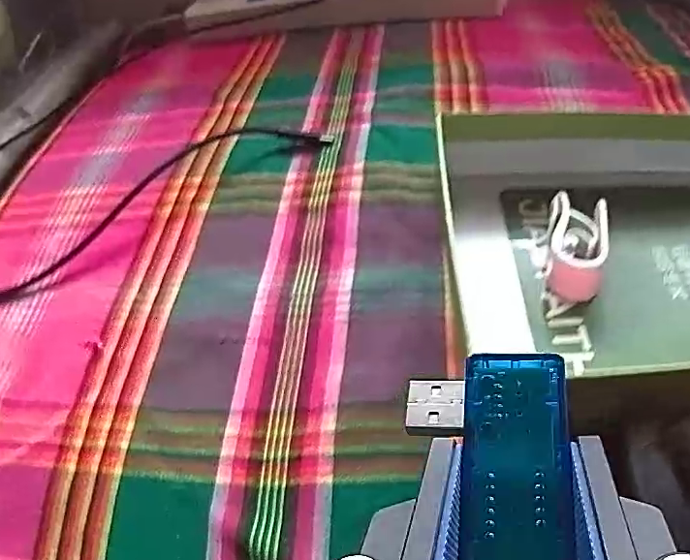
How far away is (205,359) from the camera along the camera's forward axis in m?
0.223

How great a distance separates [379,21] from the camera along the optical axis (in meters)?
0.445

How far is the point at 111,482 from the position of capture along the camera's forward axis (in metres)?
0.190

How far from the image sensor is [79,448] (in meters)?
0.201

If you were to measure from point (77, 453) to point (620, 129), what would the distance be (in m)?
0.269

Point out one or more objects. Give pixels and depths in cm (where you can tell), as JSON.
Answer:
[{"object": "pink clip", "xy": [577, 255], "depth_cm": 21.2}, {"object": "translucent blue USB stick", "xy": [517, 468], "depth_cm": 10.7}, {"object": "black cable", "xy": [124, 206]}, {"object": "power strip", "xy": [347, 3], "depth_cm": 43.7}]

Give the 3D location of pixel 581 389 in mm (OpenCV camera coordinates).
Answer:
(63, 30, 150)

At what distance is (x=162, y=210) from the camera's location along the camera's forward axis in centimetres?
29.3

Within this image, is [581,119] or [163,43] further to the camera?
[163,43]

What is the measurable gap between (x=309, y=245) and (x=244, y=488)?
0.113m

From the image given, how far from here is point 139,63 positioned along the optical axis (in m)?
0.450

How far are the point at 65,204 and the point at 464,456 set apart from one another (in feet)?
0.926

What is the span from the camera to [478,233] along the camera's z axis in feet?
0.812

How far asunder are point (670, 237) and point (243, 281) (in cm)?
18.5

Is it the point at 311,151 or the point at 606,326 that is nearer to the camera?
the point at 606,326

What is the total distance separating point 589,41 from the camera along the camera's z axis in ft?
1.291

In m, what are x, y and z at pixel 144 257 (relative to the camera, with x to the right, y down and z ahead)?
(-0.095, -0.011, 0.270)

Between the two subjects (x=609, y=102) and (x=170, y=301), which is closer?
(x=170, y=301)
